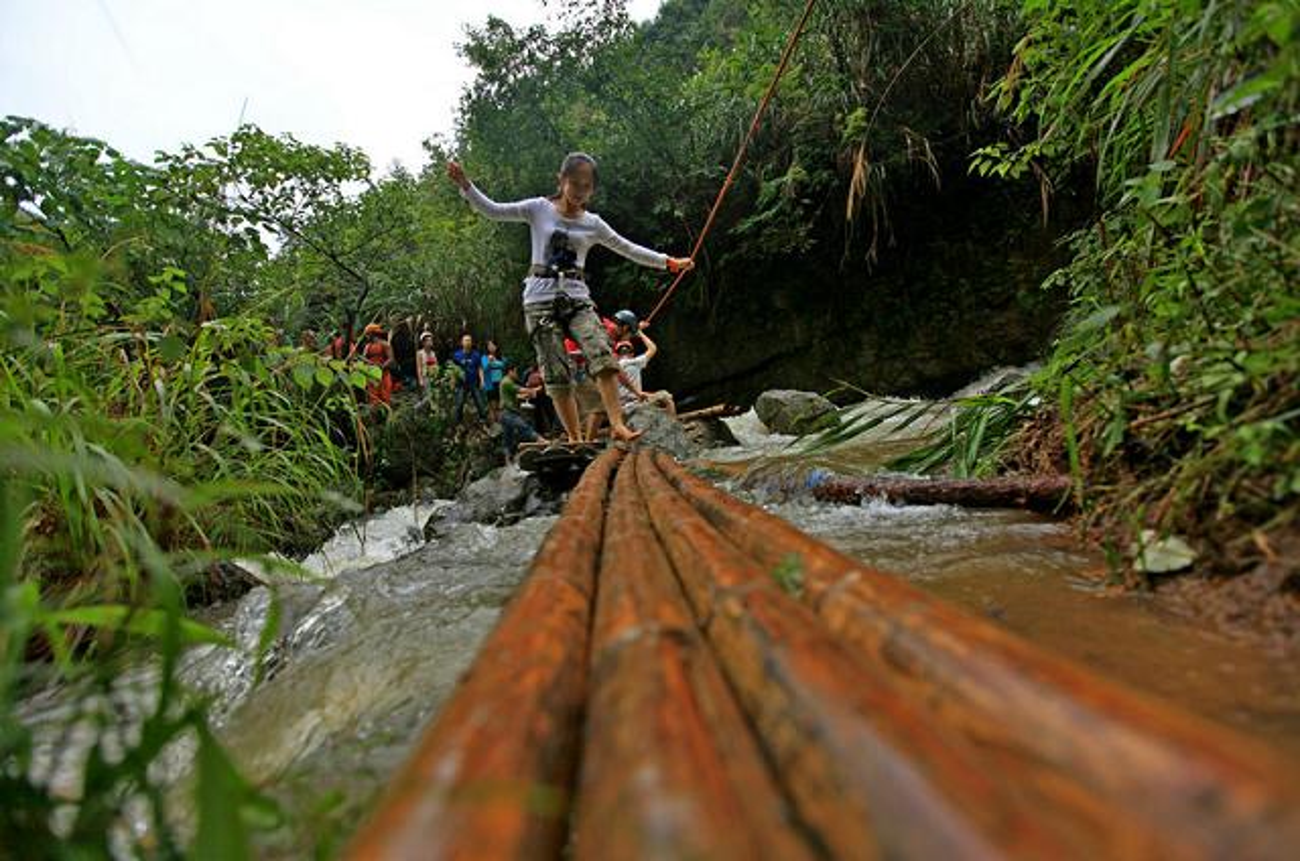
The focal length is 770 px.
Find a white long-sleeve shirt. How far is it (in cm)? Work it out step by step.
Pixel: (573, 232)
Opposite edges: (462, 195), (663, 269)
Apparent span = √((663 − 462)² + (269 − 195)²) = 214 px
True span ≈ 116.3 cm
Distance from the camera = focal length × true span ÷ apparent span = 770 × 116.3 ÷ 214 = 418.5 cm
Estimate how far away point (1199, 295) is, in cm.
187.8
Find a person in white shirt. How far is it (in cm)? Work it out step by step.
Pixel: (567, 283)
Opposite edges: (565, 157), (614, 437)
Apparent span = √((614 − 565)² + (437 − 157)²) = 284 px
True span ≈ 155.7 cm
Distance from the camera = focal length × true span ÷ apparent span = 770 × 155.7 ÷ 284 = 422.1 cm
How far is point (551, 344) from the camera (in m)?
4.300
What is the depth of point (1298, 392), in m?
1.611
